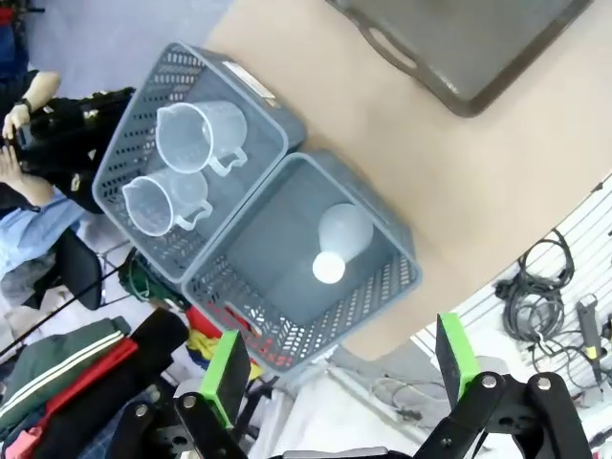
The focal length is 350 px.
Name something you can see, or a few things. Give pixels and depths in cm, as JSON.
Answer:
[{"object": "tan table", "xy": [498, 191], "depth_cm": 45.6}, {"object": "translucent white conical flask", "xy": [337, 244], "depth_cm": 45.6}]

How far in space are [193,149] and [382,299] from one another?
1.167 feet

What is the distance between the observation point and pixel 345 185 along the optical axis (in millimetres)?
410

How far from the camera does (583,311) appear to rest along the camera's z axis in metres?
0.57

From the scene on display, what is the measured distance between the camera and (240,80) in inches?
16.33

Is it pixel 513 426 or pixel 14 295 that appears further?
pixel 14 295

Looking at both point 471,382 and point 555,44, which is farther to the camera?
point 555,44

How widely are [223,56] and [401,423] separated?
6.833ft

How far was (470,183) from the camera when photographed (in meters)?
0.46

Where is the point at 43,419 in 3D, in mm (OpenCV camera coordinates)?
(-912, 636, 816)

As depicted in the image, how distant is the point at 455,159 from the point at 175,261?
1.525 ft

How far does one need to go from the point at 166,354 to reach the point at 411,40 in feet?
5.10

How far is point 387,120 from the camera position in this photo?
0.47 metres

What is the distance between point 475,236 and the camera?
492 millimetres

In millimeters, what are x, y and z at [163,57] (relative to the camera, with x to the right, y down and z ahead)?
(-191, -235, 391)

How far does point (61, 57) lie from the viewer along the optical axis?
5.260ft

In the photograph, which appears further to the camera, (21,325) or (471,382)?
(21,325)

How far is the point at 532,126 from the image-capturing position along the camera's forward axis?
40.5 centimetres
